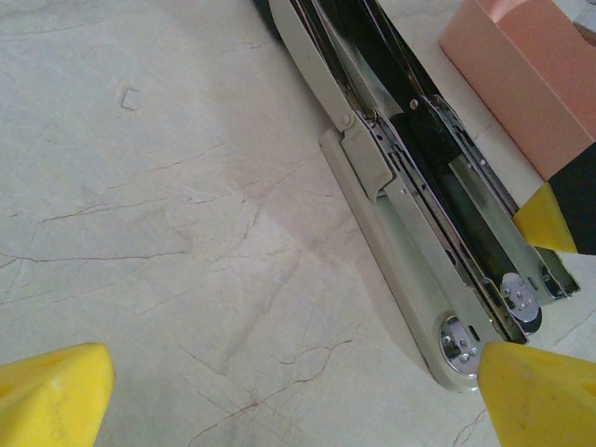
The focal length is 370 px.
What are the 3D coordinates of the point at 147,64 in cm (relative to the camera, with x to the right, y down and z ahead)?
(-7.6, -8.4, 19.0)

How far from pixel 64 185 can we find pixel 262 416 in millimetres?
122

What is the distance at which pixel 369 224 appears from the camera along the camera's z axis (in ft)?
0.63

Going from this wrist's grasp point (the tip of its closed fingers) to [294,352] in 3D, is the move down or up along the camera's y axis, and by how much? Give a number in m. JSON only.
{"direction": "down", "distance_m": 0.019}

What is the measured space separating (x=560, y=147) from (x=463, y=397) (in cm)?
19.9

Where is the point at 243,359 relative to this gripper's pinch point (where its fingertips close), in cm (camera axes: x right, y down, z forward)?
(-2.0, 1.9, 5.3)

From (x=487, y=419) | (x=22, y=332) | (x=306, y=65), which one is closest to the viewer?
(x=22, y=332)

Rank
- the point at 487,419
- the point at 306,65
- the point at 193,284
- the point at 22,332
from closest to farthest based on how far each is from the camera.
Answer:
the point at 22,332 < the point at 193,284 < the point at 487,419 < the point at 306,65

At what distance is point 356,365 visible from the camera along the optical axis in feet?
0.53

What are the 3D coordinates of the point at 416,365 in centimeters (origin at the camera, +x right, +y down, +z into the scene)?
(5.9, 6.7, 17.4)

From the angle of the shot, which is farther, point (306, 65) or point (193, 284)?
point (306, 65)

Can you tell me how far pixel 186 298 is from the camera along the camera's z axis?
0.15 meters

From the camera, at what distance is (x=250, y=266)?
0.538ft

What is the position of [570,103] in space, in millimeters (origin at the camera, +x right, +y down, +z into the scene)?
(268, -117, 349)

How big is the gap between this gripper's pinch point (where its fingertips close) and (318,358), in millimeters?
70

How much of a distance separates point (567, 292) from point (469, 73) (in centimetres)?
19.5

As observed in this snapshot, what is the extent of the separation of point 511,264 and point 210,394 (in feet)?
0.56

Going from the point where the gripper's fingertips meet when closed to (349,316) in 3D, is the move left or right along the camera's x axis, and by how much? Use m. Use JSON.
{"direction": "right", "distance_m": 0.026}

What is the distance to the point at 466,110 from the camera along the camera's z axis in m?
0.29

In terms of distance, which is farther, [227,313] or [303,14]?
[303,14]

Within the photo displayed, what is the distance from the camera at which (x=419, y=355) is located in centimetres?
17.7

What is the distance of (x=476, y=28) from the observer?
0.915ft

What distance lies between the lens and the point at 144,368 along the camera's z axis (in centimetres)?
13.2

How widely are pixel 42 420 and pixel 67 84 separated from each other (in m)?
0.15

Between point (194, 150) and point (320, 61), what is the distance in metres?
0.09

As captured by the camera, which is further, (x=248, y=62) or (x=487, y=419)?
(x=248, y=62)

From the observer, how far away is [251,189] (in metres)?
0.18
